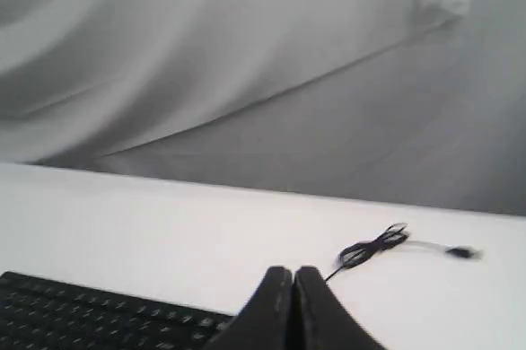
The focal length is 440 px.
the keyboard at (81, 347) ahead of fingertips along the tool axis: 27.5 centimeters
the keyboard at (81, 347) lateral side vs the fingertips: left
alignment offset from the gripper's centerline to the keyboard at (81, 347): left: 20.8 centimeters / down: 22.9 centimeters
